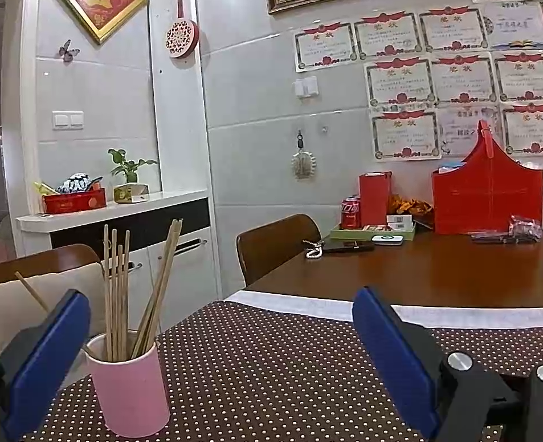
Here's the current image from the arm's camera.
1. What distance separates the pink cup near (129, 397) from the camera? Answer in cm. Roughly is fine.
32 centimeters
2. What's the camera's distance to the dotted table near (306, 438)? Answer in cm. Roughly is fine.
33 centimeters
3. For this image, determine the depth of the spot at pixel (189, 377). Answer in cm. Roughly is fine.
46 centimeters
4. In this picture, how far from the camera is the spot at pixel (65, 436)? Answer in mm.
306 millimeters
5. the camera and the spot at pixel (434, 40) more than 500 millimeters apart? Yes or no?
yes
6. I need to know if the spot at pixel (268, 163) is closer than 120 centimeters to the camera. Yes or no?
no
